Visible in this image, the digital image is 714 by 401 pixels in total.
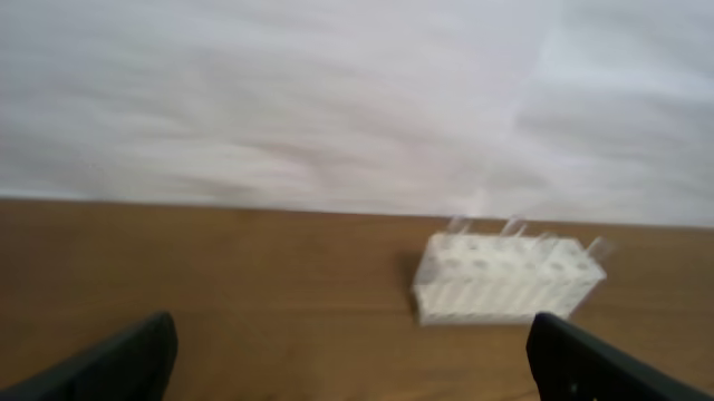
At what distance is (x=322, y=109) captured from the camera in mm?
440

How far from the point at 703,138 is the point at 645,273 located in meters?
0.208

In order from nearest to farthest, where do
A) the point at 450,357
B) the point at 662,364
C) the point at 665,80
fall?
1. the point at 450,357
2. the point at 662,364
3. the point at 665,80

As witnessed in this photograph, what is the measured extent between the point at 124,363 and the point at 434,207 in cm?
50.6

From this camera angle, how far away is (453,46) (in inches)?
15.98

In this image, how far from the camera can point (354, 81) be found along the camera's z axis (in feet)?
1.384

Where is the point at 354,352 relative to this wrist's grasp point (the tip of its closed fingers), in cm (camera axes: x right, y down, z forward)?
(0.5, 11.9, 27.3)

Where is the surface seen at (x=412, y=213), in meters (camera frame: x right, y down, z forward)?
(0.096, 0.018, 0.554)

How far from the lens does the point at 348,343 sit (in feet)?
1.237

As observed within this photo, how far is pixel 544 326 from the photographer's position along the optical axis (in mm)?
87

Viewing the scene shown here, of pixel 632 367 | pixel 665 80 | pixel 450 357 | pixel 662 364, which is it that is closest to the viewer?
pixel 632 367

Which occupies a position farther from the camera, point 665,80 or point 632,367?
point 665,80

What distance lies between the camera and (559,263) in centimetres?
38.3

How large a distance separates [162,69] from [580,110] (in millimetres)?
515

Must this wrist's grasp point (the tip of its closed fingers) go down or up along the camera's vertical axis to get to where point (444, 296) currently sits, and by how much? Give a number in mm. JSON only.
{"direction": "down", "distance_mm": 69}

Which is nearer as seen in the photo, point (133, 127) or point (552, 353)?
point (552, 353)

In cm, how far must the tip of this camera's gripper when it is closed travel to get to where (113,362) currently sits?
5.4

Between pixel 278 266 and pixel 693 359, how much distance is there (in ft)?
1.622

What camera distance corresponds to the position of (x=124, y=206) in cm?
49.8

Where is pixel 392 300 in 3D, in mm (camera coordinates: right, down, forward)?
(51, 117, 427)

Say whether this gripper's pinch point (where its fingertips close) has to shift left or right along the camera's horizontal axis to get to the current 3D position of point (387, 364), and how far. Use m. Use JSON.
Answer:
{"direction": "right", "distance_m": 0.039}

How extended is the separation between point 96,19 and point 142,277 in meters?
0.276

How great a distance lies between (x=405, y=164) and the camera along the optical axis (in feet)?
1.635

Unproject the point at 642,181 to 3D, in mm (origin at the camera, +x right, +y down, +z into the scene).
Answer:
(453, -32, 554)

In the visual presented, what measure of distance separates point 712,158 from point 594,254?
0.737 feet

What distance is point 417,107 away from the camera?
44.9 cm

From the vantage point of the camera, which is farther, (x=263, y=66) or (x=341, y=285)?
(x=341, y=285)
